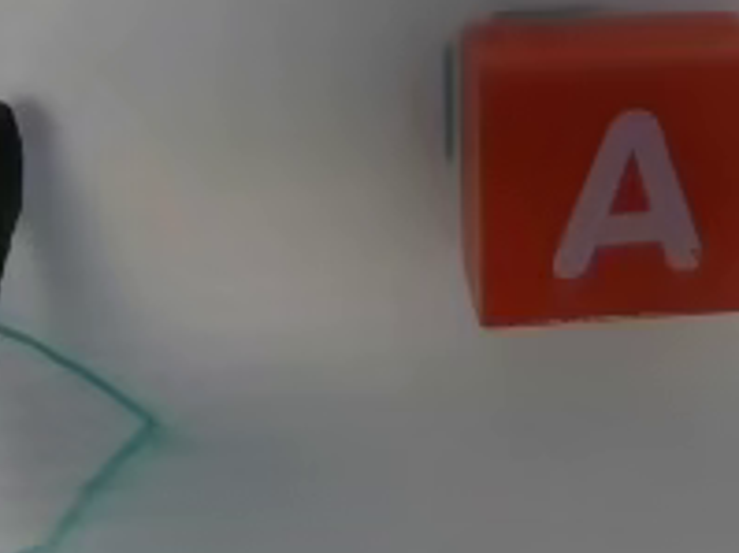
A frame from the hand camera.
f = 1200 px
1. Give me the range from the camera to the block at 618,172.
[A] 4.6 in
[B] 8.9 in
[A] 4.6 in
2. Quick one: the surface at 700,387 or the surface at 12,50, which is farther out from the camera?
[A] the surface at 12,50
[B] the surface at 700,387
[B] the surface at 700,387
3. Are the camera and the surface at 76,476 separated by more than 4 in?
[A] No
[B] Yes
[B] Yes
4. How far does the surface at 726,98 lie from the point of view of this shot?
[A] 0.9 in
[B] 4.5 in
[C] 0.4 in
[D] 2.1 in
[B] 4.5 in
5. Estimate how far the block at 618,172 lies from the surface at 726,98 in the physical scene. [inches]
0.5 in
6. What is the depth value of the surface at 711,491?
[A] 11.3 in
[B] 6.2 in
[B] 6.2 in
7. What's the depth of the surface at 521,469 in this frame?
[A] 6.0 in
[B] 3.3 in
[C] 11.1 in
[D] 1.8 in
[A] 6.0 in
